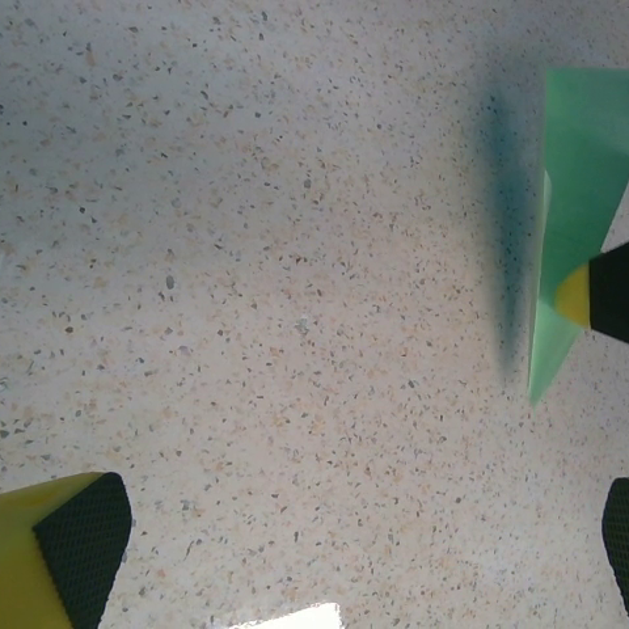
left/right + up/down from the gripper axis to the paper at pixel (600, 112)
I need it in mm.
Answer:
Right 127 mm; up 45 mm.
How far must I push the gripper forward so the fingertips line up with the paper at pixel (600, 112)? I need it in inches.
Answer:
9.1 in.
